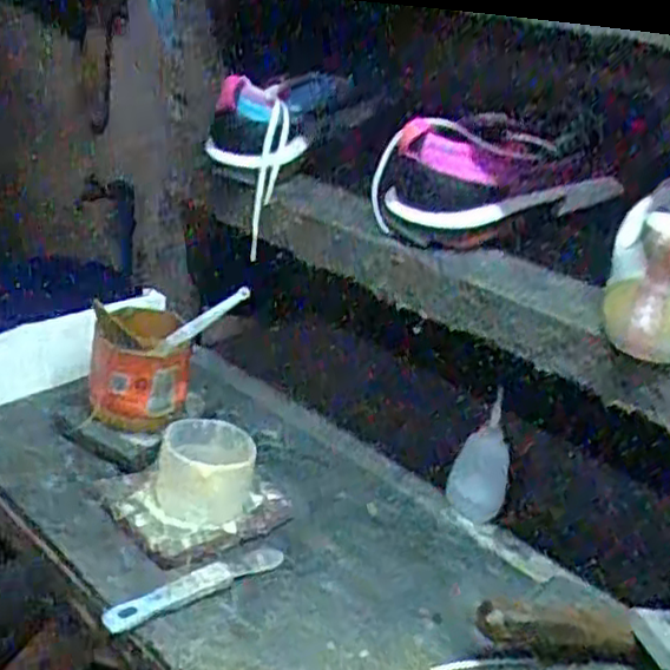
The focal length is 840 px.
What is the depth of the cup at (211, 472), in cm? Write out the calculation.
Opposite edges: (204, 418), (204, 526)
True span across the line of sight: about 7.9 cm
Apparent span = 526 - 418 = 108 px
Distance = focal length * true span / apparent span = 840 * 7.9 / 108 = 61.4 cm
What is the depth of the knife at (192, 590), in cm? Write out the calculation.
Opposite edges: (102, 625), (280, 550)
True span across the line of sight: about 12.6 cm
Apparent span = sqrt((280 - 102)^2 + (625 - 550)^2) = 193 px
Distance = focal length * true span / apparent span = 840 * 12.6 / 193 = 54.8 cm
